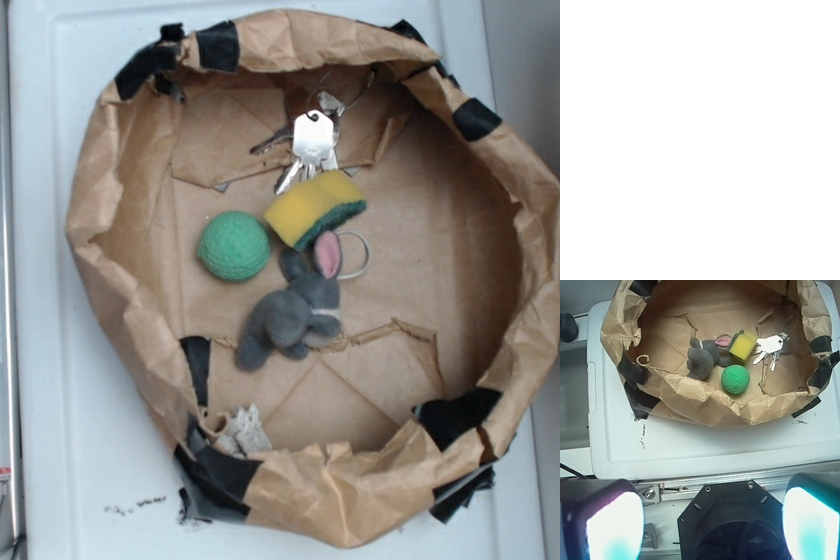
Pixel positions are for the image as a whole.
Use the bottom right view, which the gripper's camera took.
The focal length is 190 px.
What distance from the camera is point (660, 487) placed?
0.947 feet

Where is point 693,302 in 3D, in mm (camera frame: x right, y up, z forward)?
(-11, 189, 305)

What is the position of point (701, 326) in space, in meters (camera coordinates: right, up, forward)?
(0.002, 0.150, 0.307)

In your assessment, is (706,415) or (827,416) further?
(827,416)

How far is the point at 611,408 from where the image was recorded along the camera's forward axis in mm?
302

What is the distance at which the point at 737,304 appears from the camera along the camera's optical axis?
302 millimetres

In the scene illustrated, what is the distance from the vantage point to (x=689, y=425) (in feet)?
0.968

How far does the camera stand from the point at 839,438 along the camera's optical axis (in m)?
0.288

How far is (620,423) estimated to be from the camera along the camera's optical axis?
299mm

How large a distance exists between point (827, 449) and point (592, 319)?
17.45 inches

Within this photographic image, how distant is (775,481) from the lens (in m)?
0.284

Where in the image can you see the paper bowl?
(704, 405)

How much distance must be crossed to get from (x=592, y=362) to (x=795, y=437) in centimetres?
34.6

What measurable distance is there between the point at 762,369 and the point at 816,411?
11.0 centimetres

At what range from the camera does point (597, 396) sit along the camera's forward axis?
306 millimetres

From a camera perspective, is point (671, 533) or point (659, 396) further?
point (671, 533)

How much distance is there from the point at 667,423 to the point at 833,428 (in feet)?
0.857
